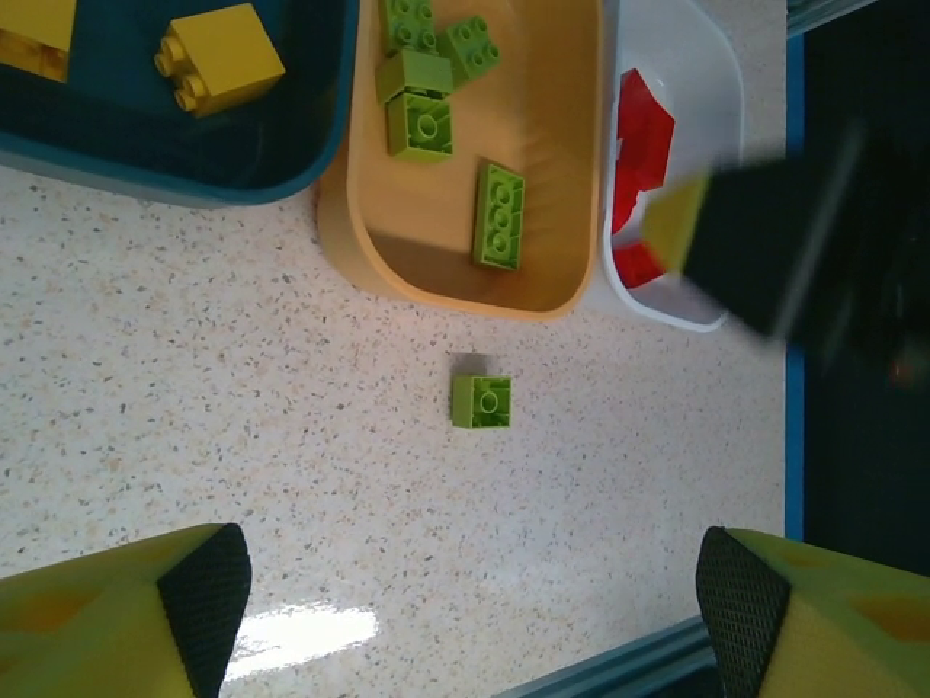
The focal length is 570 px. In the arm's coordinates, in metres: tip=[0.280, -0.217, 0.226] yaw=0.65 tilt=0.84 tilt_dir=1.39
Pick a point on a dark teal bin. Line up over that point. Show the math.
Dark teal bin: pixel (111, 130)
Spot straight below the gripper: (180, 442)
Offset right in the image ~ -0.033 m
Offset up in the image ~ 0.138 m
Image right, in the arm's axes = (cos(yaw), sin(yaw)) = (cos(0.65), sin(0.65)) = (0.796, 0.605)
Image up, in the arm's axes = (-sin(yaw), cos(yaw)) = (-0.605, 0.796)
Move = offset right * image right + offset up * image up = -0.033 * (0.796, 0.605) + 0.138 * (-0.605, 0.796) = (-0.110, 0.090) m
Goal = tip + move = (0.280, -0.217) + (-0.110, 0.090) = (0.170, -0.127) m
Distance to move = sqrt((-0.110)**2 + 0.090**2) = 0.142 m
Lined up already (within 0.02 m)? 0.142 >= 0.02, so no
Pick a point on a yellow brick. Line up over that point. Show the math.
Yellow brick: pixel (218, 54)
Spot straight below the gripper: (180, 442)
Offset right in the image ~ 0.003 m
Offset up in the image ~ 0.170 m
Image right, in the arm's axes = (cos(yaw), sin(yaw)) = (cos(0.65), sin(0.65)) = (0.796, 0.605)
Image up, in the arm's axes = (-sin(yaw), cos(yaw)) = (-0.605, 0.796)
Move = offset right * image right + offset up * image up = 0.003 * (0.796, 0.605) + 0.170 * (-0.605, 0.796) = (-0.100, 0.137) m
Goal = tip + move = (0.280, -0.217) + (-0.100, 0.137) = (0.180, -0.080) m
Distance to move = sqrt((-0.100)**2 + 0.137**2) = 0.170 m
Lined up already (within 0.02 m)? 0.170 >= 0.02, so no
